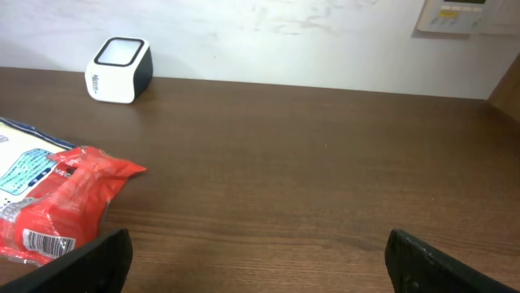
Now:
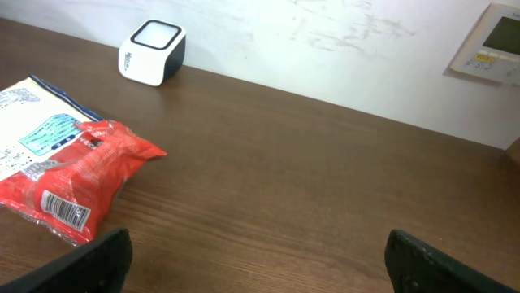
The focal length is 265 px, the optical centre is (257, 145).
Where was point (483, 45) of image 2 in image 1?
[444, 1]
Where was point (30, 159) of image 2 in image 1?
[7, 200]
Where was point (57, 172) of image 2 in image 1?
[32, 208]
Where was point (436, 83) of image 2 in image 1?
[406, 47]
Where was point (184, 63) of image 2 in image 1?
[154, 74]
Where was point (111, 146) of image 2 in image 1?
[85, 171]
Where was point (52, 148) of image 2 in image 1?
[29, 185]
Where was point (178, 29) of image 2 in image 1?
[140, 42]
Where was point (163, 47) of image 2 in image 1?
[128, 63]
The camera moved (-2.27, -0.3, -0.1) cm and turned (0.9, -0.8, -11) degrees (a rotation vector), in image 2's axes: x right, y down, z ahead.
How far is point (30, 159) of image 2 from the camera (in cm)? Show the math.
In image 1: (7, 200)
Lens distortion: small
Without the rotation = (7, 200) rotated by (-0.9, 0.8, 11) degrees = (7, 156)
Disparity in x = 7 − 30 = -23 px
Pixels from centre = 7 − 257 = -250 px
Depth = (focal length × move right − pixels from centre × move ahead) / disparity = (265 × (-2.27) − (-250) × (-0.1)) / (-23) = (-601.55 − 25) / (-23) = -626.55 / (-23) = 27.2 cm
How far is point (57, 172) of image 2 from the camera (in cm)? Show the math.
In image 1: (32, 208)
Lens distortion: small
Without the rotation = (32, 208) rotated by (-0.9, 0.8, 11) degrees = (30, 168)
Disparity in x = 30 − 57 = -27 px
Pixels from centre = 30 − 257 = -227 px
Depth = (focal length × move right − pixels from centre × move ahead) / disparity = (265 × (-2.27) − (-227) × (-0.1)) / (-27) = (-601.55 − 22.7) / (-27) = -624.25 / (-27) = 23.1 cm
